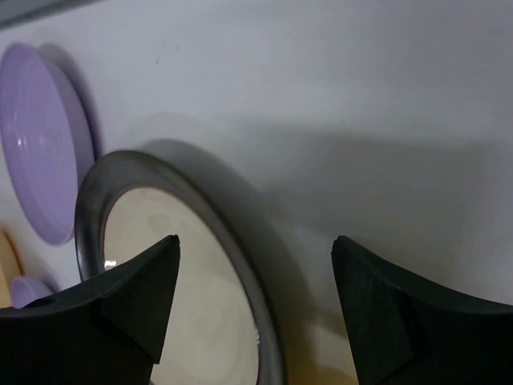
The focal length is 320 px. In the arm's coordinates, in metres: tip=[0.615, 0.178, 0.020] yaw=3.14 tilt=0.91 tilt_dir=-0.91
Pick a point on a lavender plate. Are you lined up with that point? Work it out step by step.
Lavender plate: at (46, 143)
Going straight down, the gripper lands at: (282, 231)
Offset right in the image ≈ -0.301 m
Offset up in the image ≈ 0.045 m
Image right, in the arm's axes = (cos(yaw), sin(yaw)) = (cos(3.14), sin(3.14)) = (-1.000, 0.002)
Image up, in the arm's axes = (-sin(yaw), cos(yaw)) = (-0.002, -1.000)
Move = offset right * image right + offset up * image up = -0.301 * (-1.000, 0.002) + 0.045 * (-0.002, -1.000) = (0.301, -0.046) m
Goal = tip + move = (0.615, 0.178) + (0.301, -0.046) = (0.916, 0.132) m
Distance to move = sqrt(0.301^2 + (-0.046)^2) = 0.304 m
Lined up (within 0.02 m)? 0.304 >= 0.02, so no
